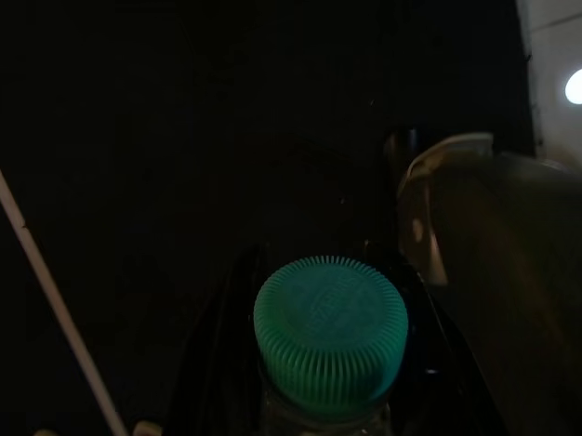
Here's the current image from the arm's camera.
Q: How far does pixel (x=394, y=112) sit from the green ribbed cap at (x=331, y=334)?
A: Approx. 577 millimeters.
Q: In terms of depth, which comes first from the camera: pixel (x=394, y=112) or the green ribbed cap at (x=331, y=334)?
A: The green ribbed cap at (x=331, y=334).
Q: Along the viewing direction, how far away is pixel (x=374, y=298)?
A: Approx. 71 millimeters.
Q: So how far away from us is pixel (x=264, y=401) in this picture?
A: Approx. 72 millimeters.
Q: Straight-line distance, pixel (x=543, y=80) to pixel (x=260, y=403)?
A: Approx. 683 millimeters.
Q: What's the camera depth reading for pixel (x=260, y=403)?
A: Approx. 71 millimeters.
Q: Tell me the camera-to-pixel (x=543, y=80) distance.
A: Approx. 566 millimeters.
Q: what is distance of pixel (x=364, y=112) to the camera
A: Approx. 594 millimeters.
